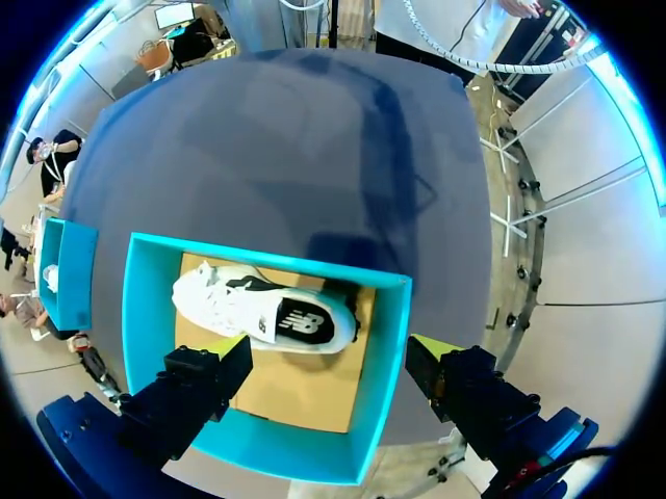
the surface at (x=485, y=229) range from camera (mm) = 364
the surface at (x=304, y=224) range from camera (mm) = 362
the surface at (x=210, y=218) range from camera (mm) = 364
